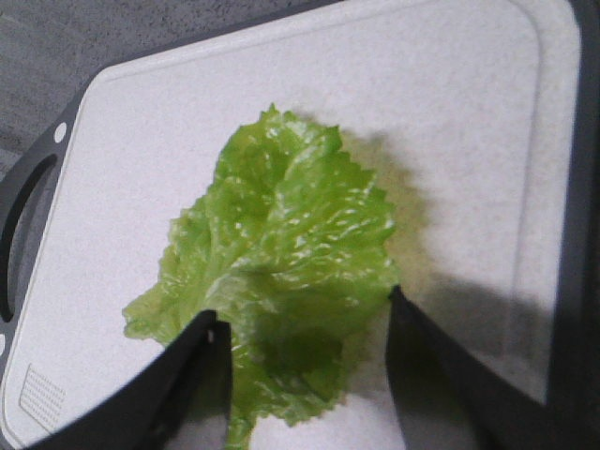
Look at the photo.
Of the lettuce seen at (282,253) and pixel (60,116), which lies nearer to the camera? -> the lettuce seen at (282,253)
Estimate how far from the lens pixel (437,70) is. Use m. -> about 0.153 m
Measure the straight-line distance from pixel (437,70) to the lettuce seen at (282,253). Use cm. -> about 8.0 cm
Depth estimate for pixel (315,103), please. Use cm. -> about 18.4 cm
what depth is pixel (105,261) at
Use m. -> about 0.252 m
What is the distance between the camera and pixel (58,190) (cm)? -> about 30.8 cm
